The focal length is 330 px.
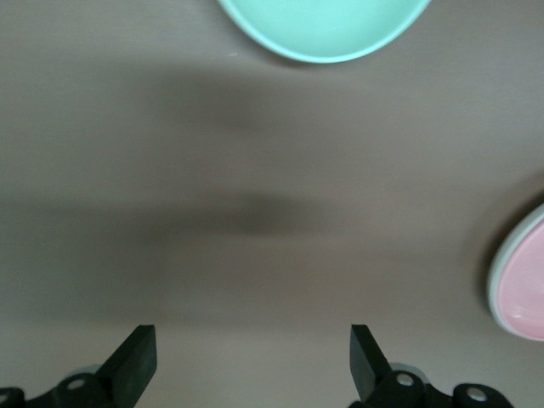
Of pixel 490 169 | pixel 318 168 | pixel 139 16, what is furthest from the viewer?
pixel 490 169

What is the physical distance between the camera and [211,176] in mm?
275

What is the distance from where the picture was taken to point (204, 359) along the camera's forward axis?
0.365 meters

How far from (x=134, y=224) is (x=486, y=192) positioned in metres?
0.328

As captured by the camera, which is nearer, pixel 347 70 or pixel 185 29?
pixel 185 29

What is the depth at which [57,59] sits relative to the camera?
0.741 feet

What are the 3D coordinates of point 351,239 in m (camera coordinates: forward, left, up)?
(0.319, -0.074, -0.031)

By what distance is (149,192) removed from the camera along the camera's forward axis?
273mm

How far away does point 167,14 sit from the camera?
8.76 inches

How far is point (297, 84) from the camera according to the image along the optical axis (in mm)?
253

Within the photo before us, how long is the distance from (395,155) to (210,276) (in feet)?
0.669

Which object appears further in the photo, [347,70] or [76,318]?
[76,318]

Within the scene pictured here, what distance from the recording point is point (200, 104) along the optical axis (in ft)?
0.821

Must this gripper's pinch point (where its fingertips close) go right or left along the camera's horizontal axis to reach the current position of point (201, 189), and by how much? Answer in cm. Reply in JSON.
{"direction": "left", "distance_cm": 5.2}

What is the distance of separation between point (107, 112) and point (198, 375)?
0.971 feet

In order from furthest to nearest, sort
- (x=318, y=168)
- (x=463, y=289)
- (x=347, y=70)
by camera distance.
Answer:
(x=463, y=289)
(x=318, y=168)
(x=347, y=70)

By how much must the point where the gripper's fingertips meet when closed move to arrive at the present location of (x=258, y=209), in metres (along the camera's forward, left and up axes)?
(0.129, 0.004, 0.061)

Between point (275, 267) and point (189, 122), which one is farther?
point (275, 267)

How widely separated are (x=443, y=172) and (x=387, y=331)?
0.643ft

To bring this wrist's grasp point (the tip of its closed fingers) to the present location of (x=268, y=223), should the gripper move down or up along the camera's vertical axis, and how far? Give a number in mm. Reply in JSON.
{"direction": "up", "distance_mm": 48}

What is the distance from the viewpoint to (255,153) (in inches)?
10.69

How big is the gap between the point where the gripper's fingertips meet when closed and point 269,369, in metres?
0.255

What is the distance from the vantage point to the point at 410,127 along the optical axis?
0.910 ft

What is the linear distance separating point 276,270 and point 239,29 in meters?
0.212

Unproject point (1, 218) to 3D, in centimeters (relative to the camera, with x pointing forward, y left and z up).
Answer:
(26.5, 22.2, -0.8)

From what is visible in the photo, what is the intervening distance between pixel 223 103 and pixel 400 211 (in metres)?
0.190

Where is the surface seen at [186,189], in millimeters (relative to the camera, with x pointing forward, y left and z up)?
(277, 74, 15)
